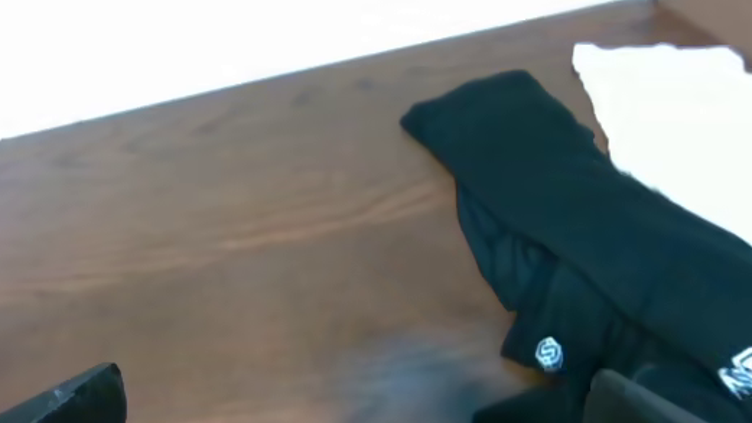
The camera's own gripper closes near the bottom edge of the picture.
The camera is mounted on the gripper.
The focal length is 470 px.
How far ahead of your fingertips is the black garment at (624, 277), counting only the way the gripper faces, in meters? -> Approx. 0.196 m.
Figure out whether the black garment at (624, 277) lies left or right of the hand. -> For the black garment at (624, 277), it's right.
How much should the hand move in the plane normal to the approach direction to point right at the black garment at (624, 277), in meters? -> Shift 0.175 m to the right and 0.083 m down.
